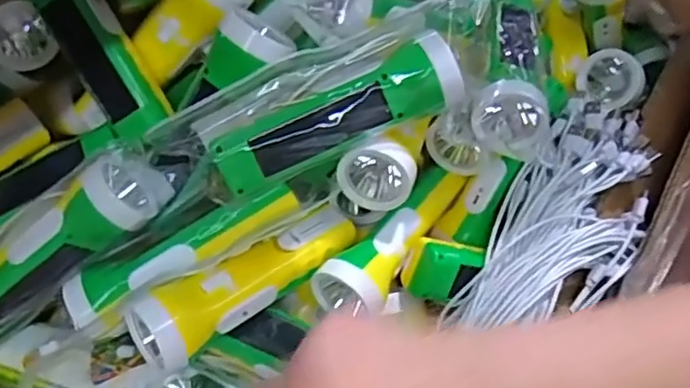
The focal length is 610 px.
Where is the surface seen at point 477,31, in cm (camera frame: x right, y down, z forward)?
(11.3, -13.8, 51.5)

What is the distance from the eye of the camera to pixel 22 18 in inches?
18.10

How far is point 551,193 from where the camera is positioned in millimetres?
468

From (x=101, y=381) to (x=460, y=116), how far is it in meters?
0.306

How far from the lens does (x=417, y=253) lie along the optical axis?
45.3cm

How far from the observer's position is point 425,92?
0.389m

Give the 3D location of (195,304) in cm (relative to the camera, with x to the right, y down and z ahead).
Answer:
(-9.5, 7.0, 39.2)

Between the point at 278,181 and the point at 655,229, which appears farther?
the point at 655,229

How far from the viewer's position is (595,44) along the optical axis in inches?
22.68

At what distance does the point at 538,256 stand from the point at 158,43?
0.314 metres

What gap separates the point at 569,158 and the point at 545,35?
142mm

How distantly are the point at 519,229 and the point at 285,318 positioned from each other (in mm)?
185

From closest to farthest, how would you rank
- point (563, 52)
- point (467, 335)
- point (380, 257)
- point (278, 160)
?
point (467, 335) < point (278, 160) < point (380, 257) < point (563, 52)

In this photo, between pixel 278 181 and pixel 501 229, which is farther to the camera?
pixel 501 229

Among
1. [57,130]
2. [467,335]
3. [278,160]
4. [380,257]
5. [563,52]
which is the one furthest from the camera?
[563,52]

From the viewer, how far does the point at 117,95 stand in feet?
1.418

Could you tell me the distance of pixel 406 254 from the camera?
452 millimetres

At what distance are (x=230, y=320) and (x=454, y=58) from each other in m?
0.223

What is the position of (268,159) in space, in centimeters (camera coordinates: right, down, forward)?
(-4.9, -2.2, 39.5)

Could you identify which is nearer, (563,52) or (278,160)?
(278,160)

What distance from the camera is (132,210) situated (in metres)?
0.401

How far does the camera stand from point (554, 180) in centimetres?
47.1

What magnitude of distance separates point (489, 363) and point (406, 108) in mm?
181
